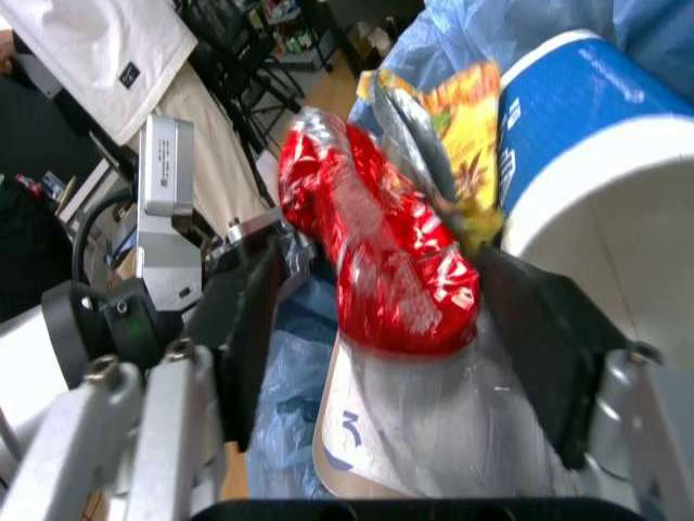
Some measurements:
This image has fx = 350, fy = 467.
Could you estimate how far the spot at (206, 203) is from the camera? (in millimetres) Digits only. 1110
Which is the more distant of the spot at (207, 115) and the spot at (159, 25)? spot at (207, 115)
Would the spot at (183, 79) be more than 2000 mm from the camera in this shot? Nope
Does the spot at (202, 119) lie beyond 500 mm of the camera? Yep
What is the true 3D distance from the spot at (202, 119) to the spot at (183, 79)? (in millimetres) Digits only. 92
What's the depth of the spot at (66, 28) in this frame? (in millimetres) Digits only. 814
